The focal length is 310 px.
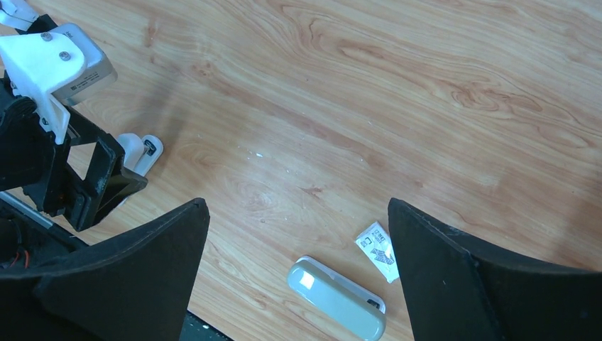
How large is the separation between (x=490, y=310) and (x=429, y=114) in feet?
0.904

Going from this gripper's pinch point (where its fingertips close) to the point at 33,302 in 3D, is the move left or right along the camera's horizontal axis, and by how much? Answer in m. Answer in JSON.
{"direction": "left", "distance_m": 0.041}

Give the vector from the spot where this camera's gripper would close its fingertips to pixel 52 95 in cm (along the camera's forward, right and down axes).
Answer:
(4.3, -15.1, -6.5)

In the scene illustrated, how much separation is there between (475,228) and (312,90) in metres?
0.223

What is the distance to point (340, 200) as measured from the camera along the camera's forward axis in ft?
1.092

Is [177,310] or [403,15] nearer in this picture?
[177,310]

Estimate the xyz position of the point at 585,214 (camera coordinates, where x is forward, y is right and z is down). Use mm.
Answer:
(285, 271, 43)

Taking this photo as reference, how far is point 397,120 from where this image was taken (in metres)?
0.319

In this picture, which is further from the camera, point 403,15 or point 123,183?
point 403,15

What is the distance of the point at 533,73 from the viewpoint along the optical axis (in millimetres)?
293

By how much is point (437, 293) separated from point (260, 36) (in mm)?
331

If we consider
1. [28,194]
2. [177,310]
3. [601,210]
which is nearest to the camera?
[177,310]

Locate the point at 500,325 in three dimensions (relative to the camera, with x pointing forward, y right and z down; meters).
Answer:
(0.066, 0.044, 0.034)

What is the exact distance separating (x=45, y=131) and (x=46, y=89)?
4.8 centimetres

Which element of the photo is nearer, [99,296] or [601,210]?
[99,296]

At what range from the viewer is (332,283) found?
29.8 centimetres

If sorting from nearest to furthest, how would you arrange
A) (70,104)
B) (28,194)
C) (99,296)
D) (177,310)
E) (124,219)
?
(99,296) → (177,310) → (70,104) → (28,194) → (124,219)

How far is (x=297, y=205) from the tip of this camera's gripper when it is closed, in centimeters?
19.5

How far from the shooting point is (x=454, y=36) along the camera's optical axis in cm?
30.7

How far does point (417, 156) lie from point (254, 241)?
0.669ft

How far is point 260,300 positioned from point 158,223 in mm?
280

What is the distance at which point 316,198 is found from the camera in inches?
13.31

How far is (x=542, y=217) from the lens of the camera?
0.959 ft

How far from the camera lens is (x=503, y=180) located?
29.9 centimetres

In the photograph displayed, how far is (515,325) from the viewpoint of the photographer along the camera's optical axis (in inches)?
2.45

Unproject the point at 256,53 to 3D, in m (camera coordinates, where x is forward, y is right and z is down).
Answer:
(0.351, -0.048, -0.133)

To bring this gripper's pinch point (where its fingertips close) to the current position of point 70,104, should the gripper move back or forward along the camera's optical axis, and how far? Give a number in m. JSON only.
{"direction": "forward", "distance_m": 0.056}
